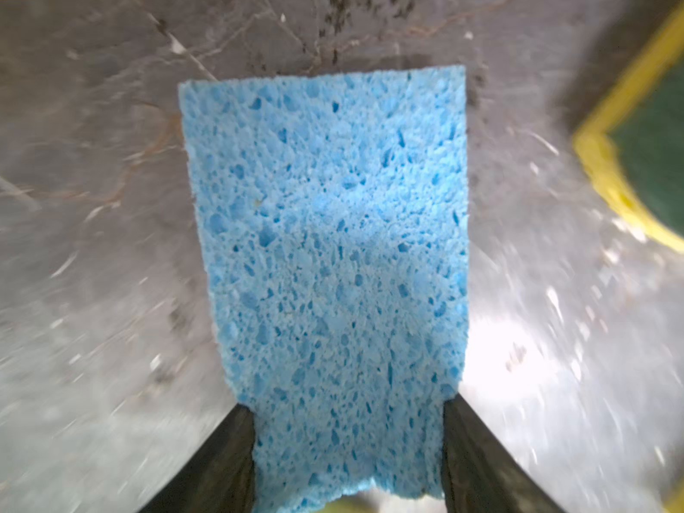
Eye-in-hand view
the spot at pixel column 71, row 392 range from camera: 0.12m.
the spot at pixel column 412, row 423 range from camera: 0.08m.
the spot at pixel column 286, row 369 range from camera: 0.08m.
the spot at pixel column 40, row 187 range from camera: 0.11m.
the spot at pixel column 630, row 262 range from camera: 0.09m.
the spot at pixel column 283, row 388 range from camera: 0.08m.
